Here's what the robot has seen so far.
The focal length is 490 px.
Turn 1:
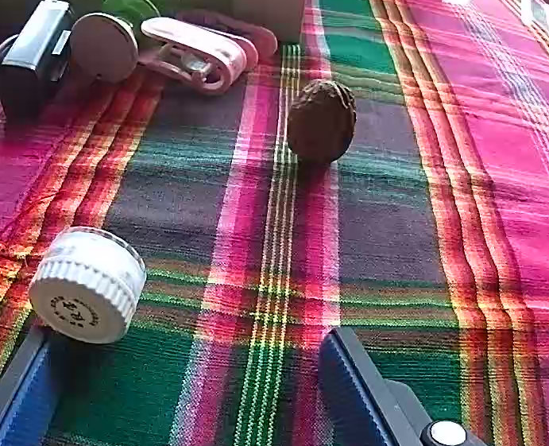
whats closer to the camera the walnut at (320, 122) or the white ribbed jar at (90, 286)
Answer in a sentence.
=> That would be the white ribbed jar.
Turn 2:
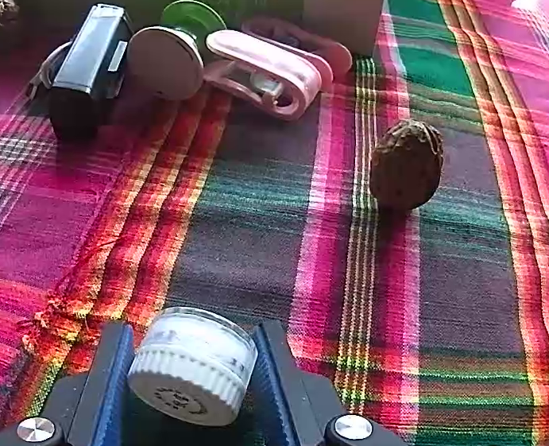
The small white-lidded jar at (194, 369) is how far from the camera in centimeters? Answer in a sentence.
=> It's 9.7 cm away.
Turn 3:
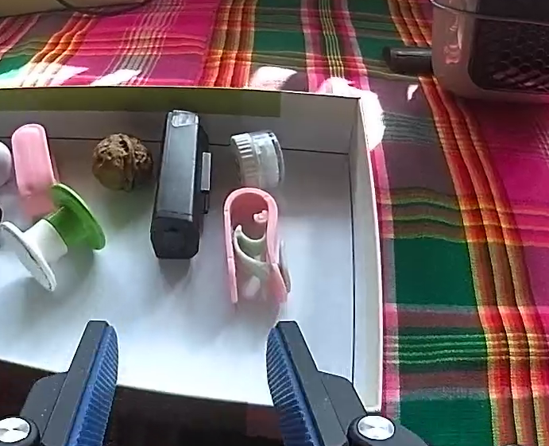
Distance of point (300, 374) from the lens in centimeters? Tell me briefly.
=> Somewhere near 9.8 cm.
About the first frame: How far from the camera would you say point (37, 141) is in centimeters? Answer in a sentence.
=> It's 17.3 cm away.
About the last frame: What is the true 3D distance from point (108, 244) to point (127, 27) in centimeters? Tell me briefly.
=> 21.7 cm
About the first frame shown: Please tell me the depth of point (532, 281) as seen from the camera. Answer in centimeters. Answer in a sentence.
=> It's roughly 15.7 cm from the lens.
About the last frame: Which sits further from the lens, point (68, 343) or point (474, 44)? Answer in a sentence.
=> Point (474, 44) is further away.
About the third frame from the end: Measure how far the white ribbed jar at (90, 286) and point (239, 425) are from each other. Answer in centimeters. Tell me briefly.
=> Approximately 5.0 cm.
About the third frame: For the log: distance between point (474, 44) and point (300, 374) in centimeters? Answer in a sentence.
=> My estimate is 22.9 cm.
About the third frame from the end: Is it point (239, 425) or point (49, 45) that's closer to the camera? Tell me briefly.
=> Point (239, 425), it seems.
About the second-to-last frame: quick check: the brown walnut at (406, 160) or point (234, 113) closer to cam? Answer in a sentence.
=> That would be the brown walnut at (406, 160).
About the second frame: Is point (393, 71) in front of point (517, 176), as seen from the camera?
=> No
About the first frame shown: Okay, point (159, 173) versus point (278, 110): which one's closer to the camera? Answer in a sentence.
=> Point (159, 173) is closer.
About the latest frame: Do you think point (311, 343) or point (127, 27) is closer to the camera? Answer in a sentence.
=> Point (311, 343) is the nearer one.
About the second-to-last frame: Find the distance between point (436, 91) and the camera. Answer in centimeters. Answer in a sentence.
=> Point (436, 91) sits about 21.8 cm away.
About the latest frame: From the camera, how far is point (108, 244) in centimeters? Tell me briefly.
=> 20.3 cm or so.
